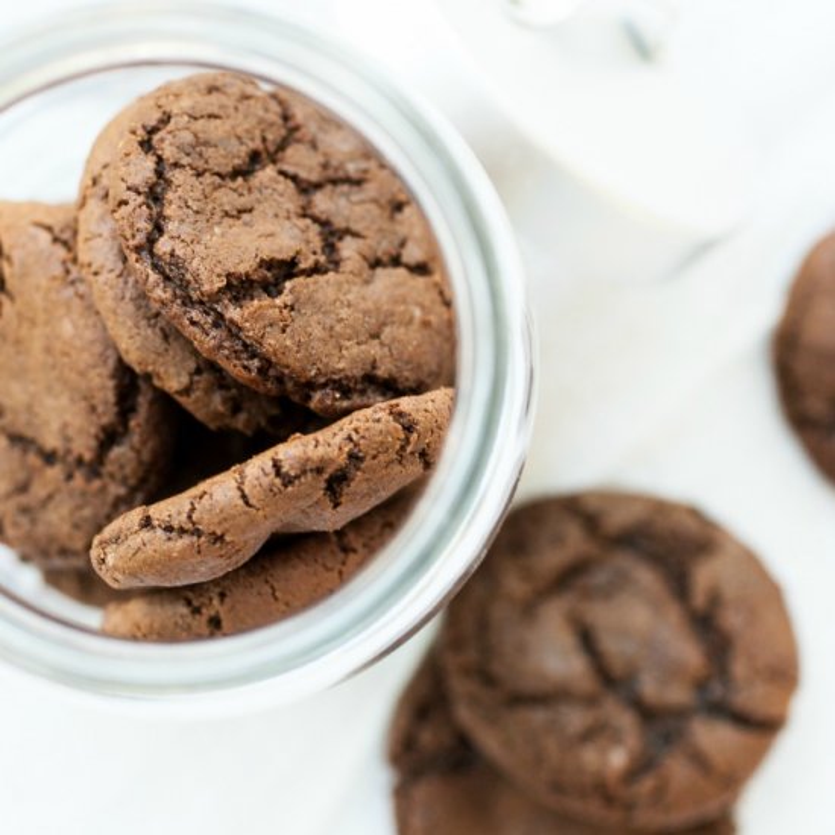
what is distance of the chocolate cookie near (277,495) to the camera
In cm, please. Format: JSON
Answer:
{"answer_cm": 28.1}
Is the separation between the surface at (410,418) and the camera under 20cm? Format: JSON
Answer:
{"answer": false}
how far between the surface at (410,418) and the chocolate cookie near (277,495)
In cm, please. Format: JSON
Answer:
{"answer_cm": 2.5}
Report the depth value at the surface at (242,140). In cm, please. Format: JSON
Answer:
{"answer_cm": 32.2}
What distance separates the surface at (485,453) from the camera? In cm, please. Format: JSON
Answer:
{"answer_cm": 32.4}
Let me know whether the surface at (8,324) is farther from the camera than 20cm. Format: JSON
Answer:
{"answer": true}
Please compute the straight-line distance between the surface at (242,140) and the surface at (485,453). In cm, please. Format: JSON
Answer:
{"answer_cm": 7.2}
